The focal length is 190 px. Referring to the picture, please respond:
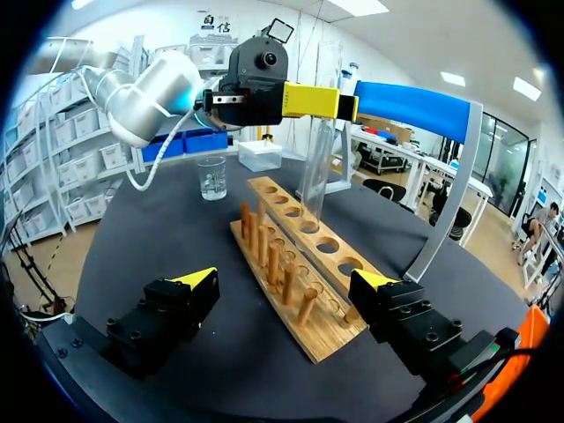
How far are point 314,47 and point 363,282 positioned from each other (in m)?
3.122

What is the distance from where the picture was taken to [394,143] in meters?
1.609

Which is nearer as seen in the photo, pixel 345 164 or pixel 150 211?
pixel 150 211

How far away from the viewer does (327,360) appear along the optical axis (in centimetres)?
13.2

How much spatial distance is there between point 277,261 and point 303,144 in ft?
9.113

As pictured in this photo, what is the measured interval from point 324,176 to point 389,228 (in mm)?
260

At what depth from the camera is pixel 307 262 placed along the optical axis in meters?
0.232

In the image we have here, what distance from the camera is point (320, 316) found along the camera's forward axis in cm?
16.6

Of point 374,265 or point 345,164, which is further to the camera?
point 345,164

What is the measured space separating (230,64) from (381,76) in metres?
4.365

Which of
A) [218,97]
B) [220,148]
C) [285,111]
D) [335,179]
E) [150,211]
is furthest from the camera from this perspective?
[220,148]

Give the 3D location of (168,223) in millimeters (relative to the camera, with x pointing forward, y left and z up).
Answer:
(302, 222, -33)

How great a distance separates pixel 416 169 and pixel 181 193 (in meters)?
1.812

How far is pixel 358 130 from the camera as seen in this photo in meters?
1.963

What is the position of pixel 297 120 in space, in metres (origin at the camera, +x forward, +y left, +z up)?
(2.501, -0.170, 1.240)

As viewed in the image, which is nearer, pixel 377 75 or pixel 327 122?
pixel 327 122

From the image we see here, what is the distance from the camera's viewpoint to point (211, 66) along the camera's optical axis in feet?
4.029

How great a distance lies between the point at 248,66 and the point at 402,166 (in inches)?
158.34

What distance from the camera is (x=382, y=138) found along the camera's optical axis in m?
1.717

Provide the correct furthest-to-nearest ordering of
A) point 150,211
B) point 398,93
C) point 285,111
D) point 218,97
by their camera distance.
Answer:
point 150,211 > point 398,93 > point 218,97 > point 285,111

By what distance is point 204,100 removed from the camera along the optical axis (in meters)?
0.137

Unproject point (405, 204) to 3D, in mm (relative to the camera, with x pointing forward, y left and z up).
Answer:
(1645, -1248, 9)

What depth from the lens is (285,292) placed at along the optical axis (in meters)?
0.168
